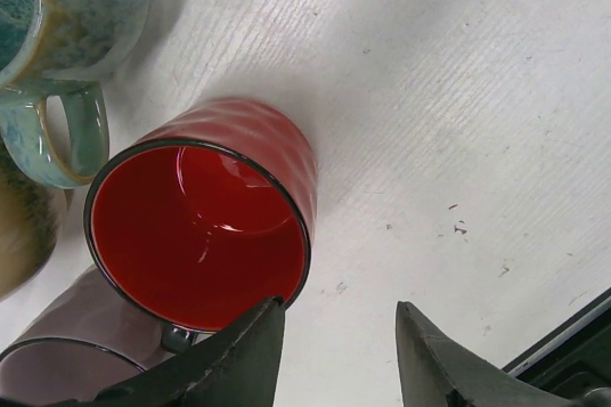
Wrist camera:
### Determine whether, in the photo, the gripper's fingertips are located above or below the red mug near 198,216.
In the photo, the gripper's fingertips are below the red mug near 198,216.

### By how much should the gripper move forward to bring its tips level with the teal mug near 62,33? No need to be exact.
Around 6 centimeters to go.

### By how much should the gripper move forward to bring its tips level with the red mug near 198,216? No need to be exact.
Around 10 centimeters to go.

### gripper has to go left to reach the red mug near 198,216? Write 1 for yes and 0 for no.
1

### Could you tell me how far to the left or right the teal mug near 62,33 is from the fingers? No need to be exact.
That's 9 centimeters to the left.

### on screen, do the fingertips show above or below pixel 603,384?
In the picture, the fingertips are above pixel 603,384.

